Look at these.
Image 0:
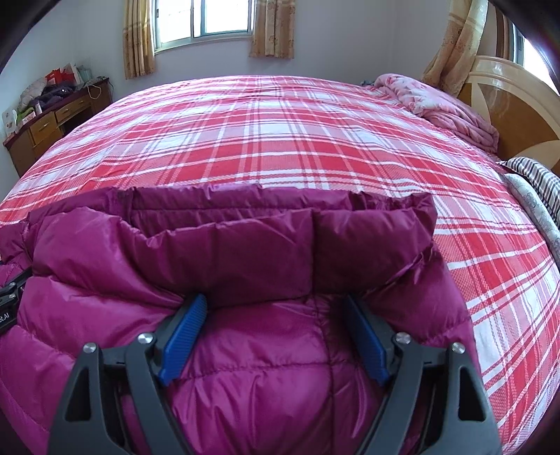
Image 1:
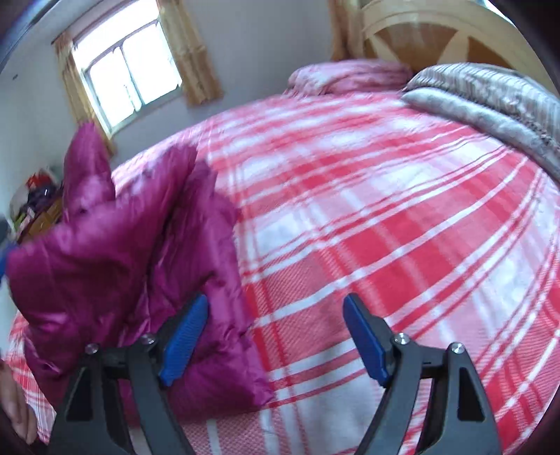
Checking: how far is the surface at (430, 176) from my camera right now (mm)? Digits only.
196
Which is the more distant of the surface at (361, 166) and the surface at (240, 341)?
surface at (361, 166)
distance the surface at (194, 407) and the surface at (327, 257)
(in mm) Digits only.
142
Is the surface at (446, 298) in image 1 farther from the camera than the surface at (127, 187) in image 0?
no
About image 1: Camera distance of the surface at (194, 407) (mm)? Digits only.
81
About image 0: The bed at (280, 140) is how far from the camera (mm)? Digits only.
272
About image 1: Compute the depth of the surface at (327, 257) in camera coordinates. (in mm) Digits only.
167
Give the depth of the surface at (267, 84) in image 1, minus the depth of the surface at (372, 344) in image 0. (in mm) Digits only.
1550
